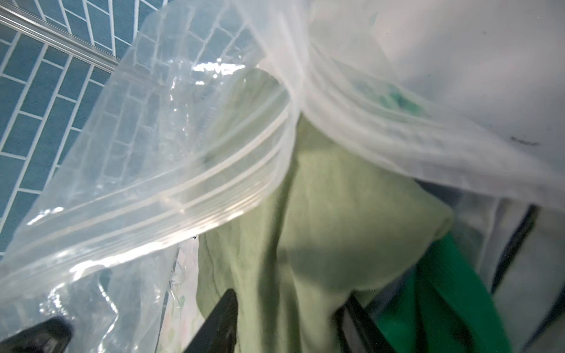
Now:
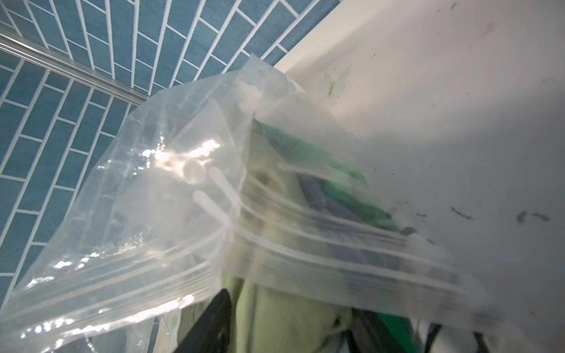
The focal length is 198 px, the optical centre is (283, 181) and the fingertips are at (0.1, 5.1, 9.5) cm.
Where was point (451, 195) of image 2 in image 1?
[511, 124]
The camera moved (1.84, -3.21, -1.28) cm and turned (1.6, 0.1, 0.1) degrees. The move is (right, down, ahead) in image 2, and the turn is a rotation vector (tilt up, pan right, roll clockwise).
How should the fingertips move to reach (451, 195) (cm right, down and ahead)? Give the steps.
In image 1: (511, 124)
Lens distortion: small
Corrected for the turn = (511, 124) rotated by (-1.6, -0.1, -0.1) degrees = (508, 130)
Disparity in y = 130 - 195 = -65 px
Pixels from centre = 130 - 181 = -51 px
Depth = (focal length * move down - pixels from centre * move ahead) / disparity = (198 * (-3.21) - (-51) * (-1.28)) / (-65) = (-635.58 - 65.28) / (-65) = -700.86 / (-65) = 10.8 cm
Right of the camera = (x - centre x) * depth / focal length = (451 - 283) * 10.8 / 198 = 9.2 cm
Down from the camera = (y - centre y) * depth / focal length = (195 - 181) * 10.8 / 198 = 0.8 cm
From the fingertips = (right, down, depth) - fingertips = (9.2, 0.8, 10.8) - (0.1, 5.1, 9.5) = (9.1, -4.3, 1.3) cm
Between the fingers? no
